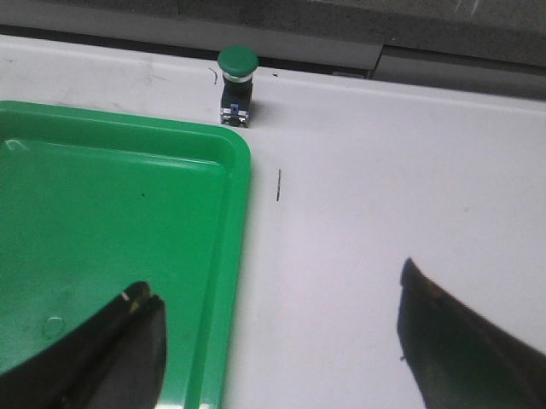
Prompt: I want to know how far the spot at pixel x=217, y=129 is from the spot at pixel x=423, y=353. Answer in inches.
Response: 12.9 inches

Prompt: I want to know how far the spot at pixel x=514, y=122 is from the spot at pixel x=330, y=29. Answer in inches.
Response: 9.6 inches

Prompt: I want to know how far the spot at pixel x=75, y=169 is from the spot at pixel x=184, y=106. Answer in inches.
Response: 5.1 inches

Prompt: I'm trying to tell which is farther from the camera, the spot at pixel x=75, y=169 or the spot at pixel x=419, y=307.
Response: the spot at pixel x=75, y=169

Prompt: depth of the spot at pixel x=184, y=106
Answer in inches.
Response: 17.8 inches

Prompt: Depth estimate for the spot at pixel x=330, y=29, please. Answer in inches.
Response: 17.5 inches

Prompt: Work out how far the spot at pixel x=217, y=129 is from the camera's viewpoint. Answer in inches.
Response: 15.7 inches

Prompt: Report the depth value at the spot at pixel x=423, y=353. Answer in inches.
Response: 3.9 inches

